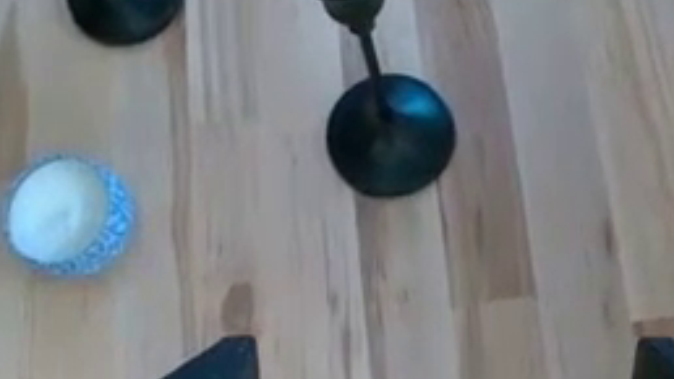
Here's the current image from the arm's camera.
The real width of the blue-patterned tealight is roughly 6.5 centimeters.
